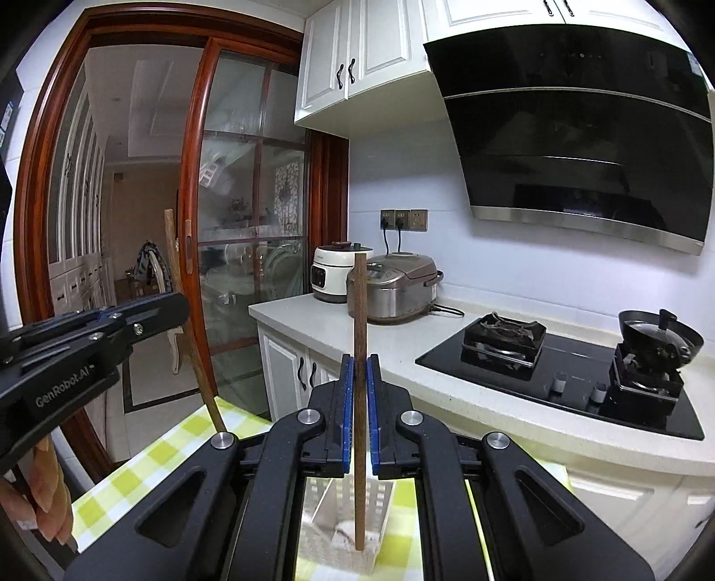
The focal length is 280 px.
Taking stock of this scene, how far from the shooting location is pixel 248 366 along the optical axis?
1.338 m

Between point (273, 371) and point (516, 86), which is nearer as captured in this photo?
point (516, 86)

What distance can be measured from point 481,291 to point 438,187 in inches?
18.28

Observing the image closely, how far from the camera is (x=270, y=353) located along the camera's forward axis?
109.3cm

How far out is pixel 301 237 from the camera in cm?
146.1

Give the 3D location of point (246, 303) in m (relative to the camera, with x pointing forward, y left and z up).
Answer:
(1.275, 0.556, -0.038)

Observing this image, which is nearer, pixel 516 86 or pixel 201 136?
pixel 516 86

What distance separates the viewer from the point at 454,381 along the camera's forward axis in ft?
1.822

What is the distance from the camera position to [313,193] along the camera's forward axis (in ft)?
4.574

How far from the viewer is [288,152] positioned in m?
1.267

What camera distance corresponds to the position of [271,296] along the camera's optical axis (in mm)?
1387

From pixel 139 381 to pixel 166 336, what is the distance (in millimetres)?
1092

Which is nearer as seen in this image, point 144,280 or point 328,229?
point 328,229

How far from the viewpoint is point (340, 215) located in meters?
1.444

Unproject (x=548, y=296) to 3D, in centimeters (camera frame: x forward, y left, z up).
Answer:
(83.3, -68.3, -0.2)

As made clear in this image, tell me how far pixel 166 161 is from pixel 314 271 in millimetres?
4392

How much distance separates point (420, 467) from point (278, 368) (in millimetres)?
1090
